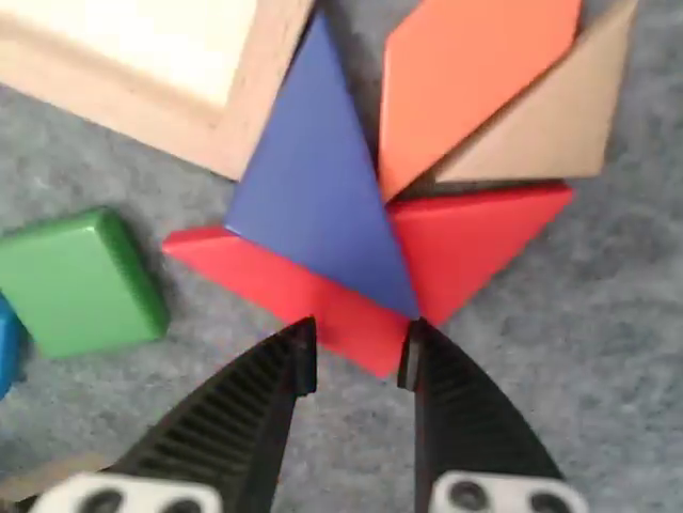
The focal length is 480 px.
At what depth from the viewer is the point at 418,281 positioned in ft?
0.403

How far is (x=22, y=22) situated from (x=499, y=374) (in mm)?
146

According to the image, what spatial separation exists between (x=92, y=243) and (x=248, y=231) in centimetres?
3.9

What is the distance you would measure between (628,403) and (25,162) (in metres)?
0.178

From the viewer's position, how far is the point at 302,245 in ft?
0.375

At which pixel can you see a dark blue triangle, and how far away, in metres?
(321, 192), 0.108 metres

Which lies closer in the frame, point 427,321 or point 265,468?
point 265,468

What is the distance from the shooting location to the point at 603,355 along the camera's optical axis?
137 millimetres

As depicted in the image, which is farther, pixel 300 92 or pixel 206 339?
pixel 206 339

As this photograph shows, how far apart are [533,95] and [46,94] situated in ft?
0.331

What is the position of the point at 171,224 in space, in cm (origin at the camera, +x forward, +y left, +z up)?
(12.4, 4.2, 0.7)

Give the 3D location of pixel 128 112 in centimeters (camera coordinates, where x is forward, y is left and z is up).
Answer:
(10.3, 4.4, 2.9)

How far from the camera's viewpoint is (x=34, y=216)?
0.411 ft

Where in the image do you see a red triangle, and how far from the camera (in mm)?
(470, 246), 116 mm

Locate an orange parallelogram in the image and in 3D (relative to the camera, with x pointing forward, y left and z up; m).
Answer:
(470, 74), at (0.099, -0.027, 0.036)

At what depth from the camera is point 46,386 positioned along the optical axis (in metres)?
0.154

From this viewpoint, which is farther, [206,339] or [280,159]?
[206,339]

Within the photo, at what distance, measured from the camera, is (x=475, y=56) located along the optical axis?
97 mm

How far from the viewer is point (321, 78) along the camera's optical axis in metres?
0.097

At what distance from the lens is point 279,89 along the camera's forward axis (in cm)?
10.0
